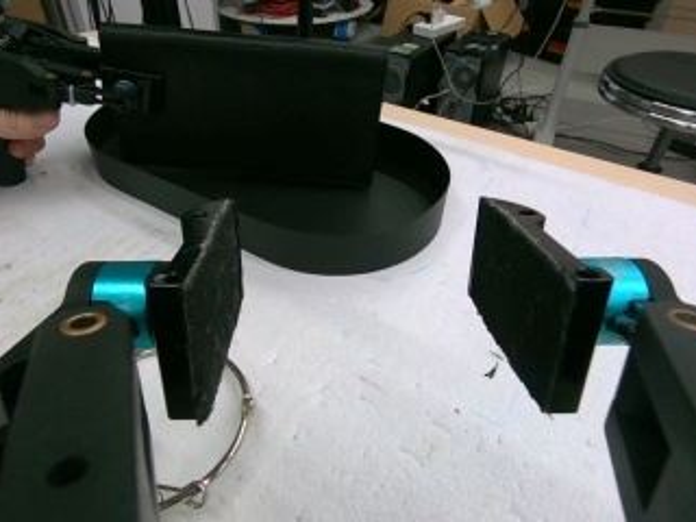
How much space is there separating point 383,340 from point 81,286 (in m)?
0.179

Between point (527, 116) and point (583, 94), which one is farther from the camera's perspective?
point (583, 94)

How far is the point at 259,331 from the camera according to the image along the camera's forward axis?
0.800ft

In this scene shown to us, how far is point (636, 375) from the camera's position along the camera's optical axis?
0.077 metres

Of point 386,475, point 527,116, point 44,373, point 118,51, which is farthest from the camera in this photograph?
point 527,116

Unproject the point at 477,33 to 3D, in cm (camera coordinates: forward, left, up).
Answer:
(174.9, -47.0, 83.1)

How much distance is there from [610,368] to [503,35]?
70.01 inches

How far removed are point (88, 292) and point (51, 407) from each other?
0.030 meters

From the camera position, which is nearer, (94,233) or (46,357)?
(46,357)

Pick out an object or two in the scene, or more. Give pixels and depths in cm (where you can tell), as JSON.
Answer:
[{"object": "tray", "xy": [403, 218]}, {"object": "ring", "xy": [222, 451]}, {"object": "upright case", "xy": [238, 103], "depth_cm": 33.2}]

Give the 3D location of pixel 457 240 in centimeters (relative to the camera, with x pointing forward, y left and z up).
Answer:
(31.2, -7.1, 1.3)

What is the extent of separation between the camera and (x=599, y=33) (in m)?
1.492

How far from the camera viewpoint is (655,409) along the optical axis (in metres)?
0.073

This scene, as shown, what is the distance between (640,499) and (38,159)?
0.440 metres

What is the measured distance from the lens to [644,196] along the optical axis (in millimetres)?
361

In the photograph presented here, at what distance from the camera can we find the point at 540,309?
0.089 m

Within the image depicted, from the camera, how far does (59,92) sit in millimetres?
276

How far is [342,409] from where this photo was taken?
21.2 centimetres
